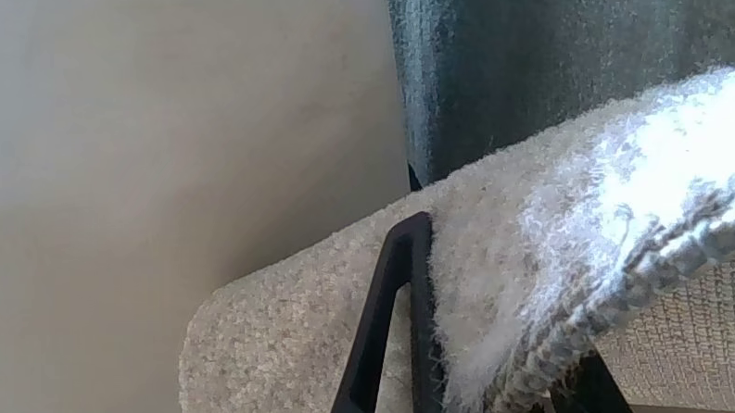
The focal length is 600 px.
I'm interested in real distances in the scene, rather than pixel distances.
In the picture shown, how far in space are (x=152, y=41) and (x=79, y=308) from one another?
104 millimetres

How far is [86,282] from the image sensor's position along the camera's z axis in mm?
221

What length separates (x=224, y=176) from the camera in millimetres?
223

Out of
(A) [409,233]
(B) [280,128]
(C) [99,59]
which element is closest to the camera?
(A) [409,233]

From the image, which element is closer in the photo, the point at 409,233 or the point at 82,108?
the point at 409,233

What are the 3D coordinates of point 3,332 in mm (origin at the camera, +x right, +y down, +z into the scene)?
(-128, 45, 216)

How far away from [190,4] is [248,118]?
43mm

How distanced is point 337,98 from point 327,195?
43 mm

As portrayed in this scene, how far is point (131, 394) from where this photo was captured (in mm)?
261

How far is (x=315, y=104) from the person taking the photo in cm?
22.8

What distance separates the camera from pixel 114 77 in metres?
0.187

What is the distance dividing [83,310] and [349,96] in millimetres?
128

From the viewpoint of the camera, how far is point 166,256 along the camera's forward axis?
0.756 ft

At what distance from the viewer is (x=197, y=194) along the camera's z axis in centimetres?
22.3

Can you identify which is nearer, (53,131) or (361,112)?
(53,131)

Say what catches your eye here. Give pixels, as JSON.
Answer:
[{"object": "rug", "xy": [652, 226]}]

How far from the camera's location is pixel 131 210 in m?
0.213

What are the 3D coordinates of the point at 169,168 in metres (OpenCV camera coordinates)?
(-0.068, -0.012, 0.212)
